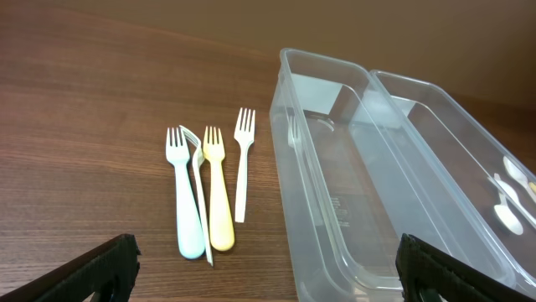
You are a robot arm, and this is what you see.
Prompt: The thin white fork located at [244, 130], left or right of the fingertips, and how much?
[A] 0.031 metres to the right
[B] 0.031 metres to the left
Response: [B] 0.031 metres to the left

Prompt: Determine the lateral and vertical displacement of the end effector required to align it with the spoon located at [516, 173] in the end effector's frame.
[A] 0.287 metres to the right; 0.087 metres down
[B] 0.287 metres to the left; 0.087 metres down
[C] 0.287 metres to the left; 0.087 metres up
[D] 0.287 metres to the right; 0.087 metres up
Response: [A] 0.287 metres to the right; 0.087 metres down

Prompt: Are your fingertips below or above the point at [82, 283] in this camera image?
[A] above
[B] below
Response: [A] above

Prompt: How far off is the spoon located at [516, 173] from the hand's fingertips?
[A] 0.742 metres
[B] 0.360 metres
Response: [B] 0.360 metres

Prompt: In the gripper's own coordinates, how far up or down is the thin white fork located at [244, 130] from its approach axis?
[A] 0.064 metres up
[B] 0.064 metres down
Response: [B] 0.064 metres down

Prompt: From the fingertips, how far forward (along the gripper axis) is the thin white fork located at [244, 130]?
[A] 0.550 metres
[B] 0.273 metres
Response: [B] 0.273 metres

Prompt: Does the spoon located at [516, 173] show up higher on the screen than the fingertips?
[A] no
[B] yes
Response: [B] yes

